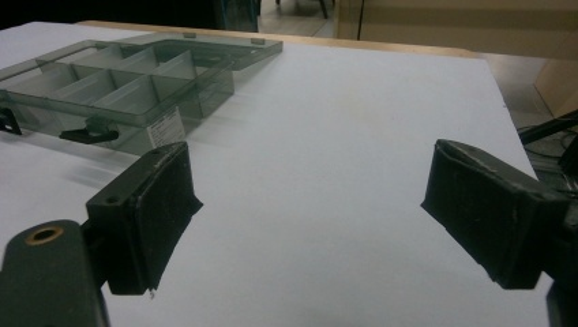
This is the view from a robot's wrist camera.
[request] How far is the surface at (499, 117) from where the picture was taken?
(a) 13.6 cm (b) 26.4 cm
[reply] b
[request] How much distance lies between the surface at (173, 221) and the surface at (499, 117), point to point?
(a) 29.0 cm (b) 47.7 cm
[reply] a
[request] How far away from the viewer does the surface at (56, 119) sit?
(a) 23.7 cm (b) 12.8 cm (c) 43.9 cm
[reply] a
[request] What's the camera depth reading for the surface at (154, 279)?
(a) 7.6 cm (b) 11.7 cm
[reply] a
